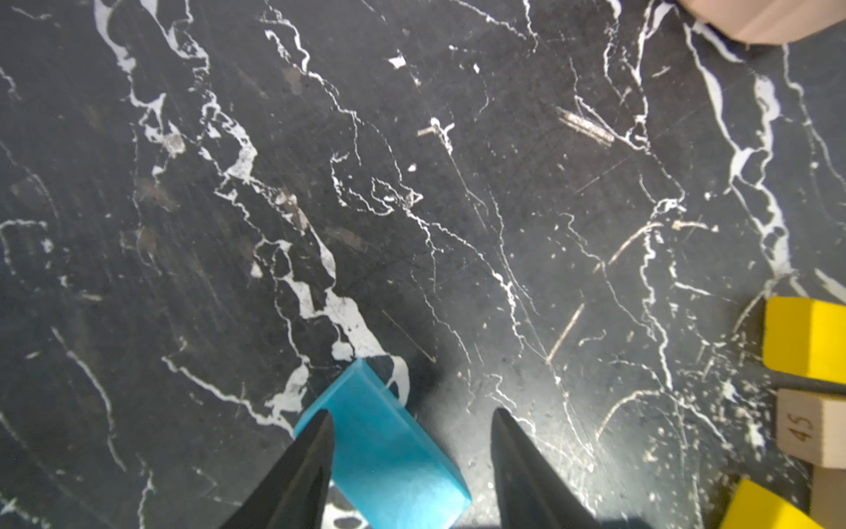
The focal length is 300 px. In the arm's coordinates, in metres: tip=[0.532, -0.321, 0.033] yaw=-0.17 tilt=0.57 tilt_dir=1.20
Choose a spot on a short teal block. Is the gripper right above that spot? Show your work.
Short teal block: at (389, 457)
Going straight down, the gripper lands at: (412, 416)
Error right in the image ≈ -0.007 m
Error up in the image ≈ -0.010 m
Image right, in the arm's axes = (cos(yaw), sin(yaw)) = (cos(-0.17), sin(-0.17)) = (0.986, -0.169)
Image up, in the arm's axes = (-sin(yaw), cos(yaw)) = (0.169, 0.986)
Move = error right × image right + error up × image up = -0.007 × (0.986, -0.169) + (-0.010) × (0.169, 0.986) = (-0.009, -0.009) m
Target = tip + move = (0.532, -0.321) + (-0.009, -0.009) = (0.523, -0.330) m
Length of the move = √((-0.009)² + (-0.009)²) = 0.013 m
Lined up (within 0.02 m)? 0.013 < 0.02, so yes
